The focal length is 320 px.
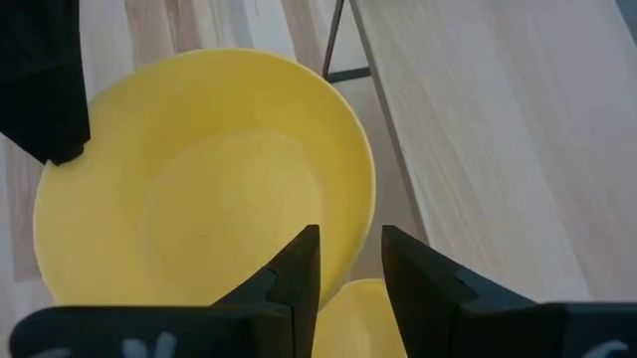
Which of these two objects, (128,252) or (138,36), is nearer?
(128,252)

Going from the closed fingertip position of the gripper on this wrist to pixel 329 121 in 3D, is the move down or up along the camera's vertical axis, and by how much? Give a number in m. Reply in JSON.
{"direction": "up", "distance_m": 0.044}

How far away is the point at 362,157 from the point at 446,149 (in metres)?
0.099

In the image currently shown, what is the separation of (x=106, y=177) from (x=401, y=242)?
0.125 meters

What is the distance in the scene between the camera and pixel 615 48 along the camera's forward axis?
23.2 cm

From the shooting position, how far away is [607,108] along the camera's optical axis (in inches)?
8.72

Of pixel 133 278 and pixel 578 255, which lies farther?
pixel 578 255

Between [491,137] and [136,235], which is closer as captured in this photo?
[136,235]

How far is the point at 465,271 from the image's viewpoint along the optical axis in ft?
0.233

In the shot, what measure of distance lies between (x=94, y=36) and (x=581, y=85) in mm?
459

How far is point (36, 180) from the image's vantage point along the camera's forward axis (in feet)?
1.034

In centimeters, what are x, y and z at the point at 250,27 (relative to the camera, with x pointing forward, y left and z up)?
(37.1, 8.0, 17.7)

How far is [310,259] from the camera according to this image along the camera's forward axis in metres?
0.079

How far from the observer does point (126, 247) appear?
0.142 meters

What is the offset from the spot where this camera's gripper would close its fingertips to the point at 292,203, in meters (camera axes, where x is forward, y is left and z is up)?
(0.043, 0.024, 0.008)

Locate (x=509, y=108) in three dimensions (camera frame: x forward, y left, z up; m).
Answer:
(0.214, -0.126, 0.048)

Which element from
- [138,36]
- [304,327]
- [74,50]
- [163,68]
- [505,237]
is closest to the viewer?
[304,327]

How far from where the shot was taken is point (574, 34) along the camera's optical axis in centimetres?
23.1

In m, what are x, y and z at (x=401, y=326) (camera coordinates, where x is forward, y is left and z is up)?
(0.086, -0.022, -0.039)

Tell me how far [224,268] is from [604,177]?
0.244 meters

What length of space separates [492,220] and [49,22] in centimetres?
22.9

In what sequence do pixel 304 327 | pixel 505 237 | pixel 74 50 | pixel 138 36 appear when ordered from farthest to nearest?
pixel 138 36
pixel 505 237
pixel 74 50
pixel 304 327

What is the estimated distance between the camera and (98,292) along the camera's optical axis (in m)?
0.124

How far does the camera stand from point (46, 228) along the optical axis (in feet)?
0.385

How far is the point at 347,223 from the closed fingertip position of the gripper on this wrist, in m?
0.025

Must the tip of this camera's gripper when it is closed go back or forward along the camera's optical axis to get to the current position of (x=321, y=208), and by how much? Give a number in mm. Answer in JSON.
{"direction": "forward", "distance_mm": 41}

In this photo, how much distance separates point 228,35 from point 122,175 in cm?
27.7
